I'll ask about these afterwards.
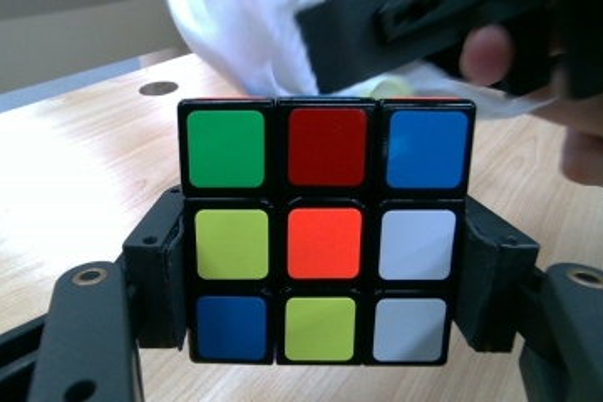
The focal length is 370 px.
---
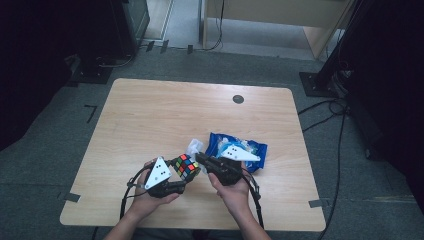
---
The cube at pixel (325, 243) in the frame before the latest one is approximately 6.1 cm in width.
